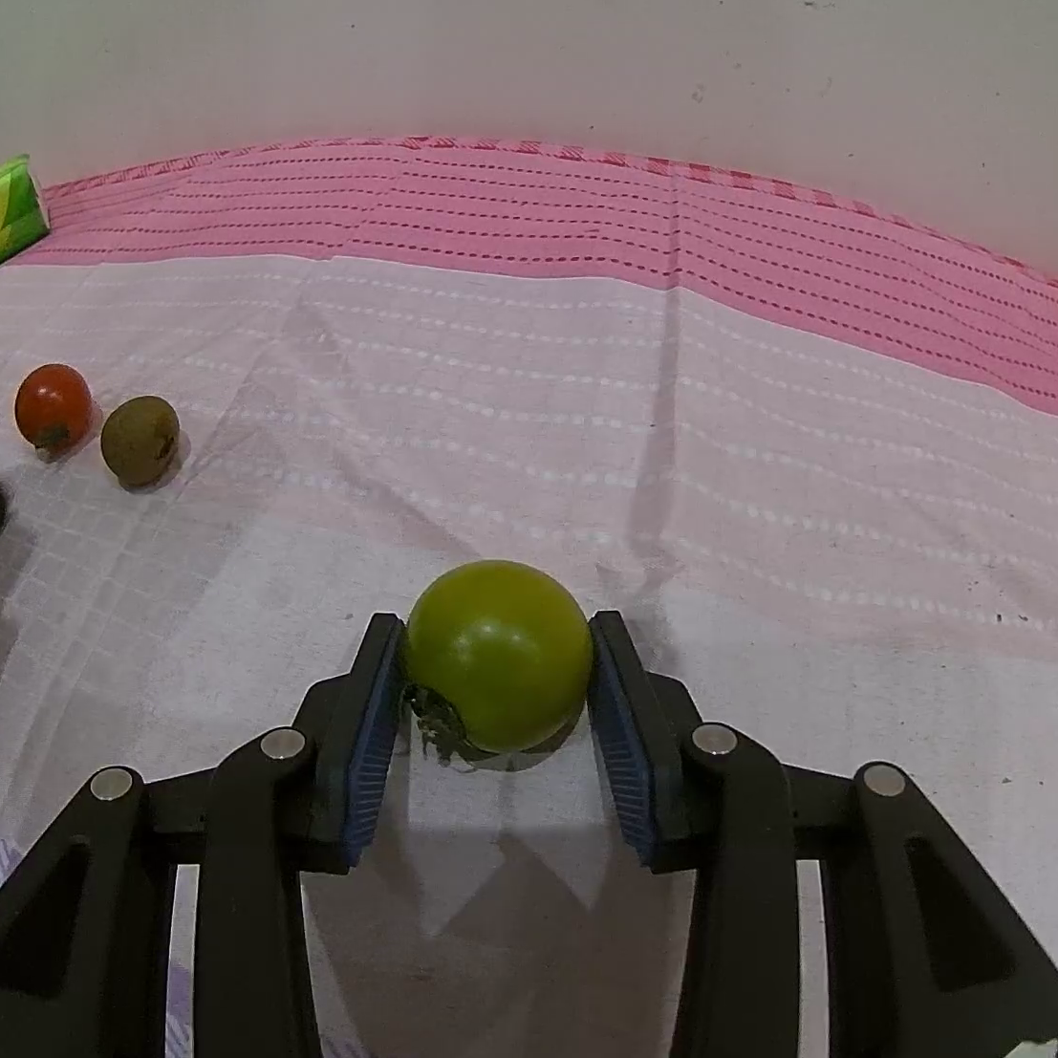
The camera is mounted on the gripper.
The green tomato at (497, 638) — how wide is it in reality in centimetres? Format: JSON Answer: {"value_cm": 3.4}
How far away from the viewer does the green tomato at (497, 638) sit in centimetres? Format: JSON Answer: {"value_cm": 9.3}
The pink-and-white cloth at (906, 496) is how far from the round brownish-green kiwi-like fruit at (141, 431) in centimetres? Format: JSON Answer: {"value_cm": 22.6}
